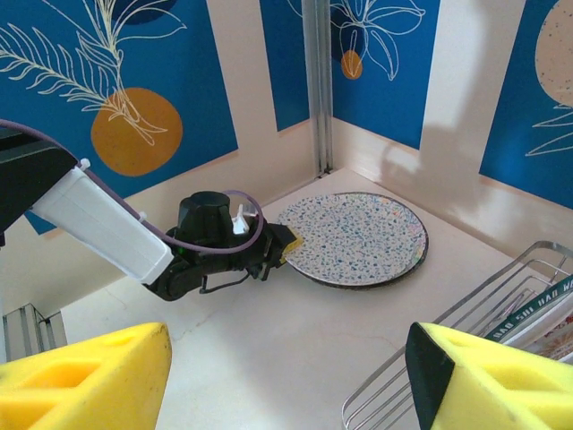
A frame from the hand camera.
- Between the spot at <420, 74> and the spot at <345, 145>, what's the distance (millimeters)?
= 282
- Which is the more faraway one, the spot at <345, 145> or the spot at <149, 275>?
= spot at <345, 145>
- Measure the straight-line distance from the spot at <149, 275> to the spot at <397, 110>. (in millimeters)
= 552
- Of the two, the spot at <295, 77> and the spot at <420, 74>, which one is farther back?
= spot at <295, 77>
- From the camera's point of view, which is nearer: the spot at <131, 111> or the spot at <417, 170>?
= spot at <131, 111>
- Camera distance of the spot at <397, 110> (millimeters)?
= 699
